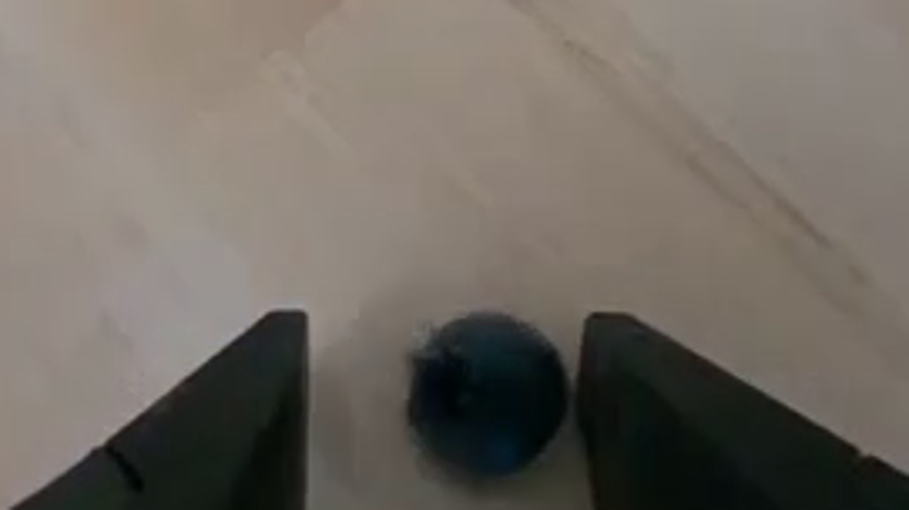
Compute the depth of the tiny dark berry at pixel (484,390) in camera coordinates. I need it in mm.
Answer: 107 millimeters
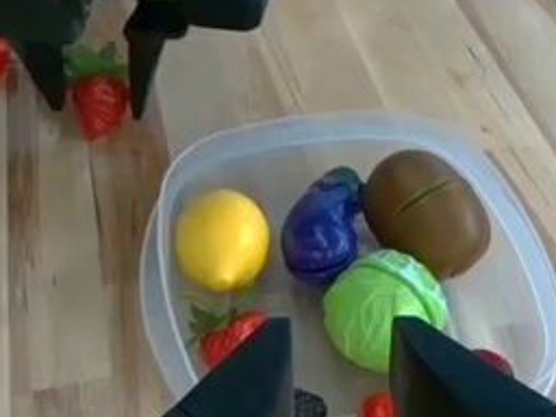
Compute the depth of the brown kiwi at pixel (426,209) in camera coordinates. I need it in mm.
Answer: 318 millimeters
